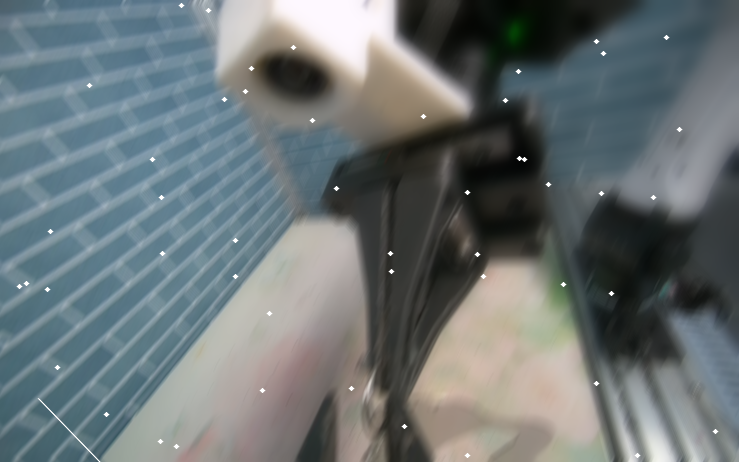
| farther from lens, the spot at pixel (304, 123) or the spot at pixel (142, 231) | the spot at pixel (142, 231) |
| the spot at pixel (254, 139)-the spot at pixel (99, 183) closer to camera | the spot at pixel (99, 183) |
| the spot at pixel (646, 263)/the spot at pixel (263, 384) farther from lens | the spot at pixel (263, 384) |
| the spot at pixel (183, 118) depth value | 0.582 m |
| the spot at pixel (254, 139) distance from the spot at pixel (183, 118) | 0.198 m |
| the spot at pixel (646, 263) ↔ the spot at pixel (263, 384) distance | 0.559 m |
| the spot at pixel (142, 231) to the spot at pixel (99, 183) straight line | 0.098 m |
